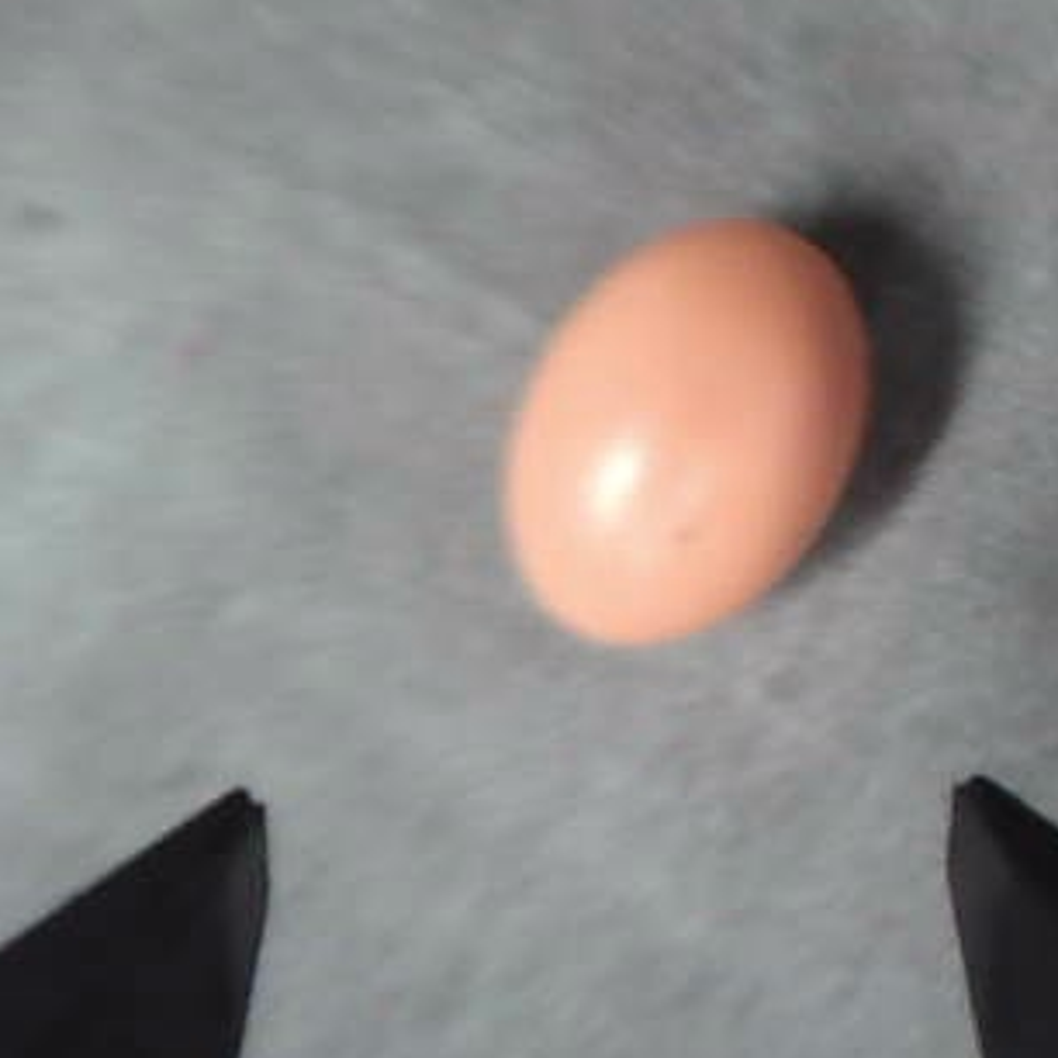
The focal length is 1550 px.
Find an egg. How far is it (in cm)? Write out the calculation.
Pixel: (689, 427)
Edge pixels: (530, 591), (845, 276)
Size in the image = √((845 - 530)² + (591 - 276)²) = 445 px
Actual size ≈ 5.8 cm
Depth = focal length × actual size / size in the image = 1550 × 5.8 / 445 = 20.2 cm
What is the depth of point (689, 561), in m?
0.193
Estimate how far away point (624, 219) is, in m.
0.237
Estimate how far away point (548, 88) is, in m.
0.244
